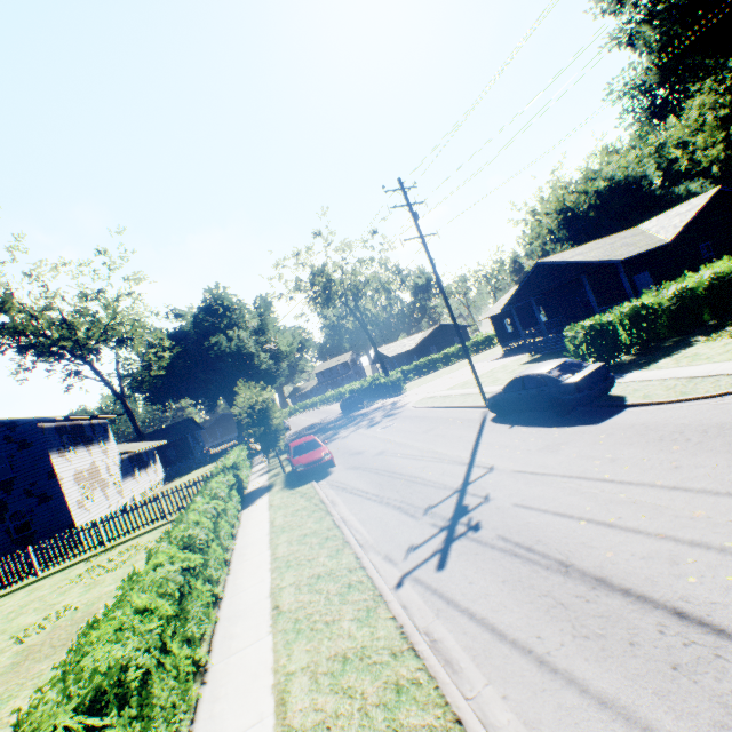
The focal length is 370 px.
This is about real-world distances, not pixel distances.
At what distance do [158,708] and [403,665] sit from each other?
3056mm

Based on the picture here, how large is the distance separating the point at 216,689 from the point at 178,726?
59 cm

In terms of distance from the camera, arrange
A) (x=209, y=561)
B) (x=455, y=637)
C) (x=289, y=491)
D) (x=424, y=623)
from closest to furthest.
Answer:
(x=455, y=637), (x=424, y=623), (x=209, y=561), (x=289, y=491)

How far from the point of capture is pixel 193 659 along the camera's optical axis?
6.38 meters

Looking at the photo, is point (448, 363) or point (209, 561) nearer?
point (209, 561)

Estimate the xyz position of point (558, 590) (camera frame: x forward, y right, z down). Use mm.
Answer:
(5066, 2668, 3111)

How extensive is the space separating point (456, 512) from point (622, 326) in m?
13.3

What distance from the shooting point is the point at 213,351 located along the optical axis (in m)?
55.8

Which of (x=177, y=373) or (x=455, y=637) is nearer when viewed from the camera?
(x=455, y=637)

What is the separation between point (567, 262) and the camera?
2442cm

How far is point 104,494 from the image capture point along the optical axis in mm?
27250

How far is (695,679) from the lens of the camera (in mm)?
3418

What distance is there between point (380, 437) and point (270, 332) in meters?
54.3

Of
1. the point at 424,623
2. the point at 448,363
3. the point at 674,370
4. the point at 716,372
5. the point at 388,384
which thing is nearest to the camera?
the point at 424,623

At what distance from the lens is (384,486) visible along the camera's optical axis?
39.7 ft

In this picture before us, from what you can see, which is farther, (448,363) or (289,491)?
(448,363)

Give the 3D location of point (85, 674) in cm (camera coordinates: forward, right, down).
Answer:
(402, -309, 339)

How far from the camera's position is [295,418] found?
72875 millimetres

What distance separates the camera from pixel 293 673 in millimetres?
5293

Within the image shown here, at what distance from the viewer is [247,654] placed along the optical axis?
6102mm

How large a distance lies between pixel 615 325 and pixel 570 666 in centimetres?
1596

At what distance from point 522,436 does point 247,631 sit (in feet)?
30.2

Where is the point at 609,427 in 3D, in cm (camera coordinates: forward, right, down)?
(991, 658, 166)
